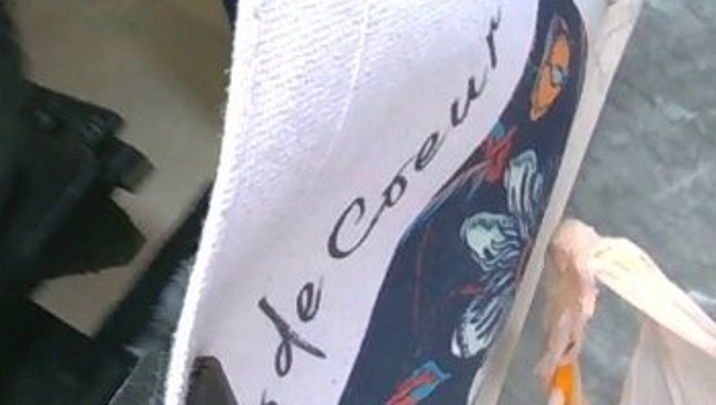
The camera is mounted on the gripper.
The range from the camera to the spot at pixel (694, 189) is 16 inches.
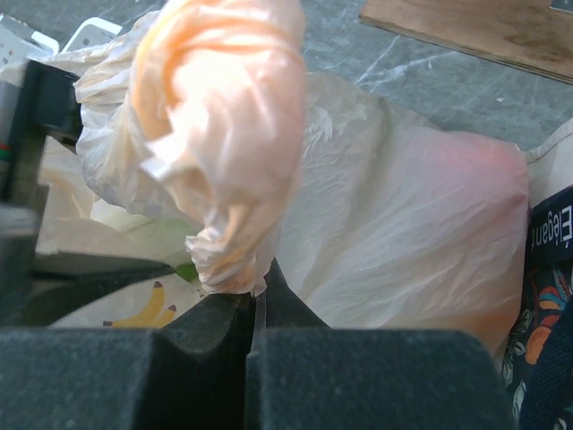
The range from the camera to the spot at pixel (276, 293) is 4 inches.
